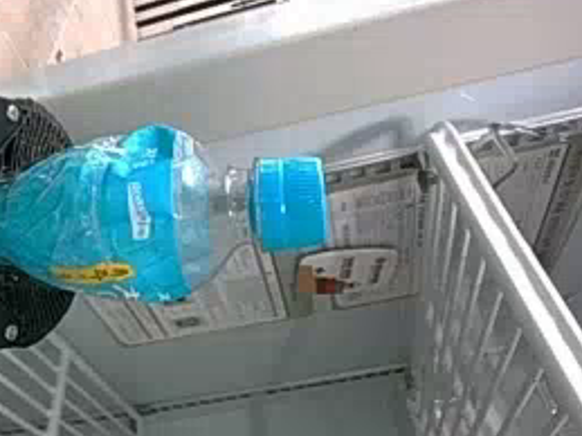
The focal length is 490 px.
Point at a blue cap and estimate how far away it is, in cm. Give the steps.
Location: (288, 178)
Opposite edges: (285, 158), (293, 247)
Apparent span = sqrt((293 - 285)**2 + (247 - 158)**2) = 89 px
Actual span ~ 2.2 cm
Depth = focal length * actual span / apparent span = 490 * 2.2 / 89 = 12.1 cm
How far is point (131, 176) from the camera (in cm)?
11.3
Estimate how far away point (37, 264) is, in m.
0.124
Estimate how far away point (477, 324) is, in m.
0.251
